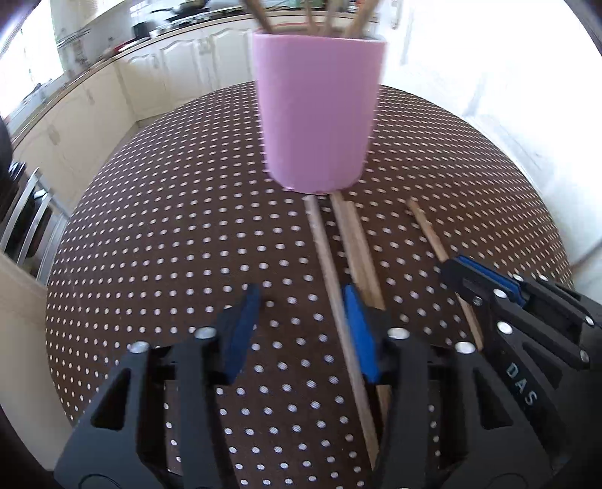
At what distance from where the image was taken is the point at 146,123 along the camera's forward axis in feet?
5.020

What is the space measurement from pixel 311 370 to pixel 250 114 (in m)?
0.243

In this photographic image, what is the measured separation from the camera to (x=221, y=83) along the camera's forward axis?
1.399m

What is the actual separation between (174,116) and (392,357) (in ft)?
1.066

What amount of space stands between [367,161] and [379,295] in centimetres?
11.4

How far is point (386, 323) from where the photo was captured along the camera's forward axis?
0.271 feet

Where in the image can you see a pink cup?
(320, 112)

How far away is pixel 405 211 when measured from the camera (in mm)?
155

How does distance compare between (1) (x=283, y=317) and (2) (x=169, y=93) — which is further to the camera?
(2) (x=169, y=93)

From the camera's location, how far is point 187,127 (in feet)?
0.723

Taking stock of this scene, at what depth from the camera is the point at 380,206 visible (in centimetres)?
15.8

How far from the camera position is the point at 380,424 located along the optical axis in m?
0.081

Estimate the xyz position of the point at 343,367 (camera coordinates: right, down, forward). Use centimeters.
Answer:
(2.0, 6.7, 10.1)

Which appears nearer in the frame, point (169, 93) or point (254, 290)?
point (254, 290)

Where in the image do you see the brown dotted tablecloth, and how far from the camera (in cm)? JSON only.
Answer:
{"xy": [169, 245], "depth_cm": 13.8}

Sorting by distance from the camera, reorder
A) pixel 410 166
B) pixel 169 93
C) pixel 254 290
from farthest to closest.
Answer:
pixel 169 93, pixel 410 166, pixel 254 290

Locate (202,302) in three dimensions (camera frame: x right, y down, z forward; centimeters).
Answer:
(-5.7, 4.0, 11.9)

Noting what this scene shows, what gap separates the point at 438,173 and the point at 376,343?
171mm

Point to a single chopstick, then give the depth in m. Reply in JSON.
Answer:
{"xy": [323, 248], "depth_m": 0.136}

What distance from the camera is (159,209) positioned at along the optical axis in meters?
0.155
